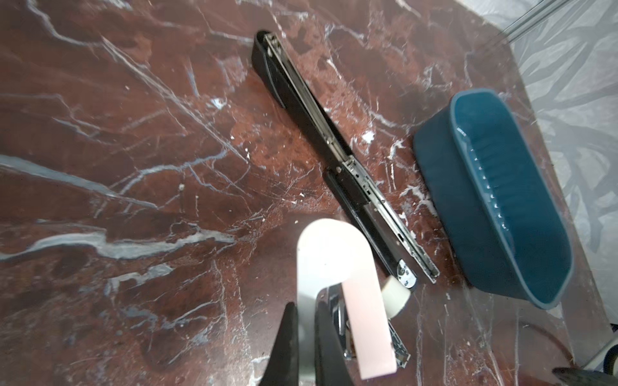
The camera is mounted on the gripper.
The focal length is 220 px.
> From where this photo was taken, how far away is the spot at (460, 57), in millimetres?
About 438 mm.
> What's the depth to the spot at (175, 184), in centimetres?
About 16.8 cm.
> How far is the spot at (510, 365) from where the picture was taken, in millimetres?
About 282 mm.
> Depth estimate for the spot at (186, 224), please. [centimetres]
About 16.5 cm.
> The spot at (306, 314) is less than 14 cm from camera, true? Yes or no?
Yes.
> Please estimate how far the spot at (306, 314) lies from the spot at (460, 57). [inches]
About 21.8 in.
